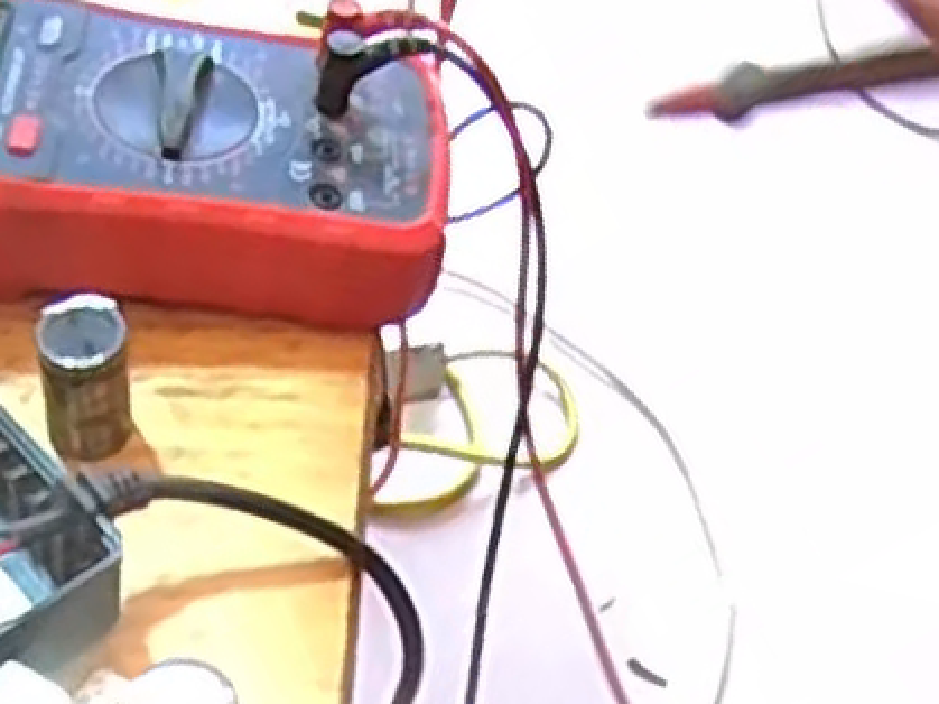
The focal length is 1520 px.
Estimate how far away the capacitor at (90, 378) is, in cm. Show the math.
Edges: (79, 293), (89, 462)
Physical span ≈ 4.2 cm
Span in the image = √((89 - 79)² + (462 - 293)²) = 169 px
Distance = focal length × physical span / span in the image = 1520 × 4.2 / 169 = 37.8 cm
